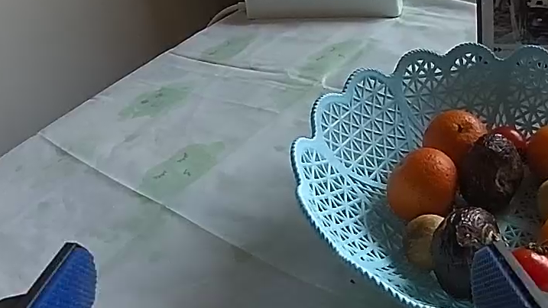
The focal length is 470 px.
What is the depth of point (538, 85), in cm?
27.2
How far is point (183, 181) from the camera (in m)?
0.31
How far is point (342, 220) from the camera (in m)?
0.21
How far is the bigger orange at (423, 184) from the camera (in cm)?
23.8
